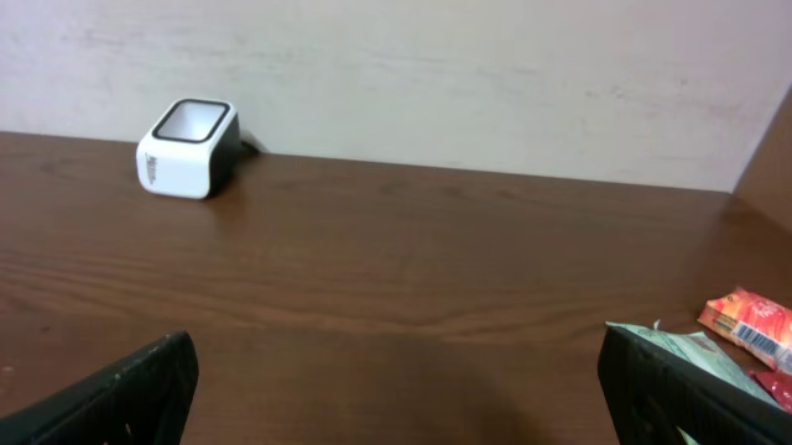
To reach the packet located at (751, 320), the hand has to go right.
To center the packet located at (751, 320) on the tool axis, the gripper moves 30 cm right and 15 cm down.
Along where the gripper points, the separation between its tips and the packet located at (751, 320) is 20 cm.
